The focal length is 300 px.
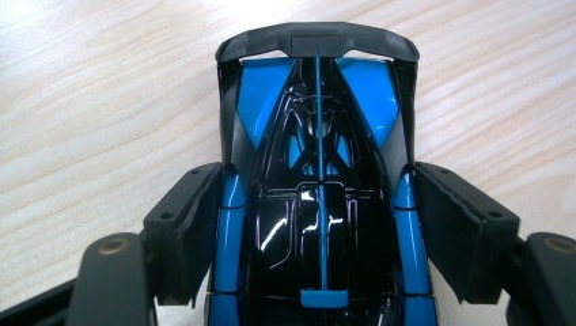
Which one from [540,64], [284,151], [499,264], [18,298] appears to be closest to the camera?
[499,264]

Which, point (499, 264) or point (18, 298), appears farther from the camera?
point (18, 298)

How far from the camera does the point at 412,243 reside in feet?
0.257

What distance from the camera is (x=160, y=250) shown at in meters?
0.065

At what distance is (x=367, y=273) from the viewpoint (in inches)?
3.02

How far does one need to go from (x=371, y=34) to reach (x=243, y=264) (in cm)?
7.8

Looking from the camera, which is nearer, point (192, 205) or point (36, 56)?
point (192, 205)

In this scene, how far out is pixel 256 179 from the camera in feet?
0.277

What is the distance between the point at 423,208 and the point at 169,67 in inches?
4.98

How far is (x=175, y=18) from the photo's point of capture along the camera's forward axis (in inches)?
6.00

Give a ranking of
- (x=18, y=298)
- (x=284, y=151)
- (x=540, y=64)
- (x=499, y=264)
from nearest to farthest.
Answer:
(x=499, y=264) → (x=284, y=151) → (x=18, y=298) → (x=540, y=64)

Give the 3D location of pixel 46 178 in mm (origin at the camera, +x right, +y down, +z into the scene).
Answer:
(-102, 6, 123)

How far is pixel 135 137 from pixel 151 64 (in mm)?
39

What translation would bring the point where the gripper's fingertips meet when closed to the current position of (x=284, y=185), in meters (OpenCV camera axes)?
(-0.011, -0.001, -0.031)

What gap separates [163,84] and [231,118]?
0.068 m

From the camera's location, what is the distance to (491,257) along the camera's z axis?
63 mm

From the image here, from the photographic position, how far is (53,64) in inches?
5.66

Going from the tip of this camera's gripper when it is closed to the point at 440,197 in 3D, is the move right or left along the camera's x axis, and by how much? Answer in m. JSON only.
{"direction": "right", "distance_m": 0.029}

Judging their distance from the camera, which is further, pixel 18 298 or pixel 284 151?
pixel 18 298

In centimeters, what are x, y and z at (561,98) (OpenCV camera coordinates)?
(12.1, -2.9, 12.9)

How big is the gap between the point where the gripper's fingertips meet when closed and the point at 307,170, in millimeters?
31

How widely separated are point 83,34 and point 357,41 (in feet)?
0.469

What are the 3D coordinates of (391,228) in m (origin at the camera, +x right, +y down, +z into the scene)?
(0.028, 0.018, 0.080)

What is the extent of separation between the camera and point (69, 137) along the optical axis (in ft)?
0.425

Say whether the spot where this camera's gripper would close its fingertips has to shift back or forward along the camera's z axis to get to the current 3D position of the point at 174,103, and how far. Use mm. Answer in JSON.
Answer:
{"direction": "forward", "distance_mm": 21}

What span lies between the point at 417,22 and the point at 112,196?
0.535ft

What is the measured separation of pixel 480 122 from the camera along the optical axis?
0.415 feet
